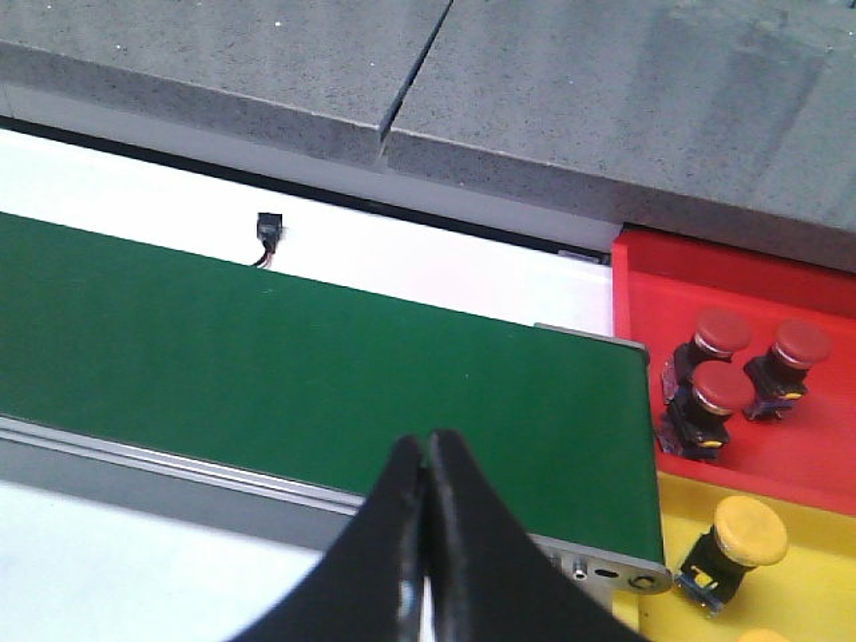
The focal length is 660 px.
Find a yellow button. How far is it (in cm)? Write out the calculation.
Position in the image: (751, 531)
Edges: (716, 531), (785, 531)
Apparent size = 785 - 716 = 69 px
True size ~ 3.6 cm
Depth = focal length * true size / apparent size = 660 * 3.6 / 69 = 34.4 cm
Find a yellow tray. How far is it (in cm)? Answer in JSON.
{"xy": [800, 598], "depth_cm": 40.1}
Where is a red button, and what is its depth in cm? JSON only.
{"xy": [720, 381], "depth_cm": 41.5}
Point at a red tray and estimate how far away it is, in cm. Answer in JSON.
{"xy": [797, 458], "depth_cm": 47.6}
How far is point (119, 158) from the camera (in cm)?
62.8
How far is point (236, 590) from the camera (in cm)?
36.5
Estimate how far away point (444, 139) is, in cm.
54.9
